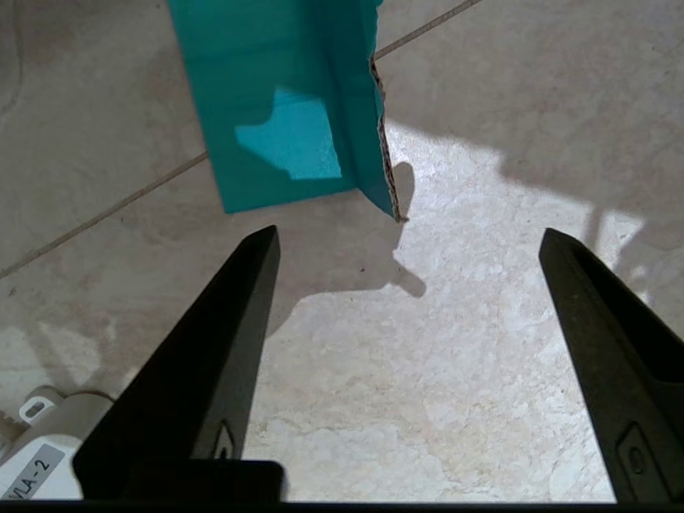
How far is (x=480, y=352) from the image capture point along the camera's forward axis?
0.250 meters

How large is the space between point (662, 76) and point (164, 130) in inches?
9.25

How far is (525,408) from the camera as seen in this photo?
0.262 m

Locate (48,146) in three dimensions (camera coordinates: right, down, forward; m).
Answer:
(-0.128, -0.048, 0.211)

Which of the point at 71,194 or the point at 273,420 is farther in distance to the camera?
the point at 273,420

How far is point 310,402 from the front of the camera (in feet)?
0.832

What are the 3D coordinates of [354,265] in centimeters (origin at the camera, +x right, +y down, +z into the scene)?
(0.6, 0.5, 23.3)

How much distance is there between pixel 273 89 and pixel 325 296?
3.97 inches

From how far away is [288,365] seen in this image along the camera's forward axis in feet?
0.809

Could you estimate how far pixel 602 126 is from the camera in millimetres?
219

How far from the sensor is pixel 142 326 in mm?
236

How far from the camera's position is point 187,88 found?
8.10 inches

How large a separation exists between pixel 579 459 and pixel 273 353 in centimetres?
20.0

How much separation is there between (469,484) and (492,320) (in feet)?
0.357

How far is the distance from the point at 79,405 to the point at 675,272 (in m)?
0.319

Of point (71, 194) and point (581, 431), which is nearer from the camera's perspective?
point (71, 194)

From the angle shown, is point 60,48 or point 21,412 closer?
point 60,48

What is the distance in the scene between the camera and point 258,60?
0.662 feet

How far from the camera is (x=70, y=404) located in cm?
23.5

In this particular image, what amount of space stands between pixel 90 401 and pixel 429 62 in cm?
23.2

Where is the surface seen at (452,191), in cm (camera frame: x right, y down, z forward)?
(5.4, -3.2, 22.4)
